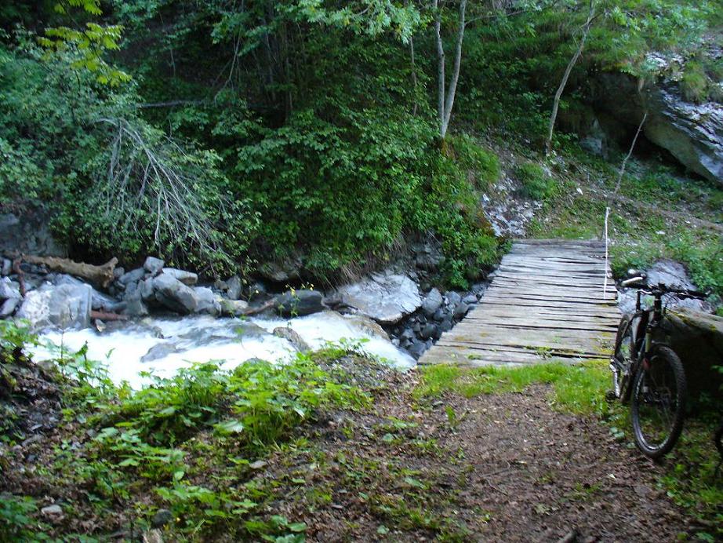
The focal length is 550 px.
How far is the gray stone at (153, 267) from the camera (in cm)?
812.5
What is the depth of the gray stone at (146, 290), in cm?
775.4
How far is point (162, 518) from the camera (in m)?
2.602
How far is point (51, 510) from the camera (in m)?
2.570
